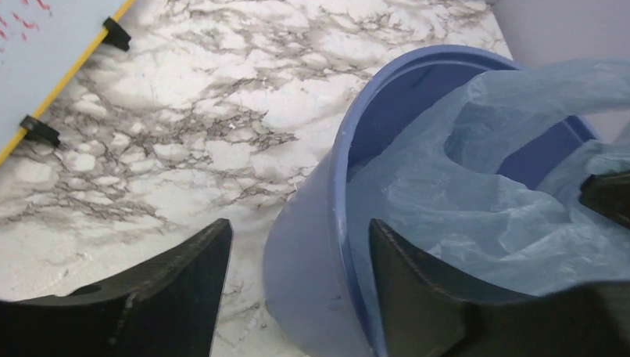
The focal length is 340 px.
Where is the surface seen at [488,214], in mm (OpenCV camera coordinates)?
(73, 15, 140)

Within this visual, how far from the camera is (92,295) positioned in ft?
0.224

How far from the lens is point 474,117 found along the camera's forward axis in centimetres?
17.9

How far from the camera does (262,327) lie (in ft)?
1.234

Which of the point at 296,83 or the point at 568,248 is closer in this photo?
the point at 568,248

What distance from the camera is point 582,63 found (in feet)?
0.506

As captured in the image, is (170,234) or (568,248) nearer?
(568,248)

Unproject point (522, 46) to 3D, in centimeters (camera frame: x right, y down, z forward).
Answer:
(47.5, -30.1, 77.0)

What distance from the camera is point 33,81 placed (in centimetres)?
33.7

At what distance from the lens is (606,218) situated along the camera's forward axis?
5.58 inches

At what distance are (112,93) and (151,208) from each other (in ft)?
0.493

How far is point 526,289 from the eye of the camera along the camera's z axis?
0.130m

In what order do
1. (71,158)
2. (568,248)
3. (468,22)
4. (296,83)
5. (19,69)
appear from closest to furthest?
(568,248), (19,69), (71,158), (296,83), (468,22)

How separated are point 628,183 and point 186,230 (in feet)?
1.220

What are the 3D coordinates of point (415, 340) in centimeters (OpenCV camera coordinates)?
(2.4, 3.9, 8.1)

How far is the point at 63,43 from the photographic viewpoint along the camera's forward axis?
35.9 centimetres

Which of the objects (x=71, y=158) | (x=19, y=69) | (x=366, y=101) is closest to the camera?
(x=366, y=101)

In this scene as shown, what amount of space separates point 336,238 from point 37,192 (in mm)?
352

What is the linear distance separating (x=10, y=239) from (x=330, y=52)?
18.67 inches

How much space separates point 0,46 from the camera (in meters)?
0.313

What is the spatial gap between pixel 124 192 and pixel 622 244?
0.411 metres

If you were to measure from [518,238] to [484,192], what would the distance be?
2.4 centimetres

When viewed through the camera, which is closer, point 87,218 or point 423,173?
point 423,173
